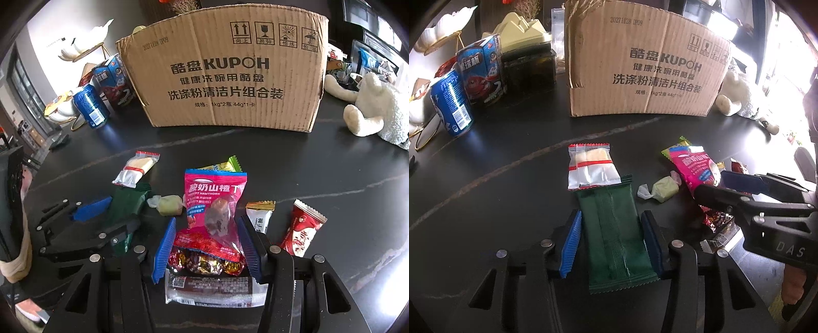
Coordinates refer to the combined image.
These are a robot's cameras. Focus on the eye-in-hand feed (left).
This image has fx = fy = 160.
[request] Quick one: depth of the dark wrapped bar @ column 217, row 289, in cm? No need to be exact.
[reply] 9
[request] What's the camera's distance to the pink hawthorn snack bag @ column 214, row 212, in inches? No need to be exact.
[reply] 4
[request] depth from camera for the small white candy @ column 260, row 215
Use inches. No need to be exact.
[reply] 5
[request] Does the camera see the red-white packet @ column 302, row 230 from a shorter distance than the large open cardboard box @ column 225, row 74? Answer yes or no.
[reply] Yes
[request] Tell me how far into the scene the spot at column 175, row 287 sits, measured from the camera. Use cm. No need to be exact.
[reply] 10
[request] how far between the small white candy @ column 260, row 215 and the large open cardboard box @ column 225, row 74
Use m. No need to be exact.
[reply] 0.14
